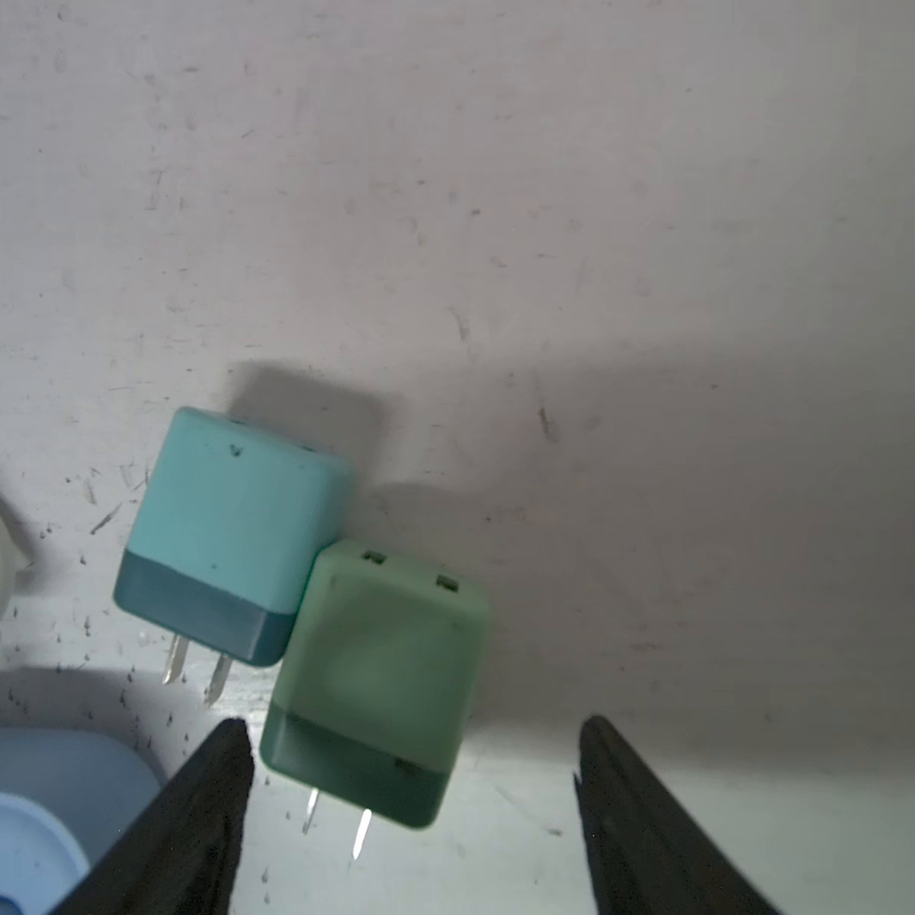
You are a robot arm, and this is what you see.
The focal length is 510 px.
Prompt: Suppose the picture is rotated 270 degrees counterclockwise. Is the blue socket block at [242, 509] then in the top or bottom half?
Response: top

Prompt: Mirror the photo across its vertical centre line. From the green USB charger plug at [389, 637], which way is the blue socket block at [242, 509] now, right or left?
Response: right

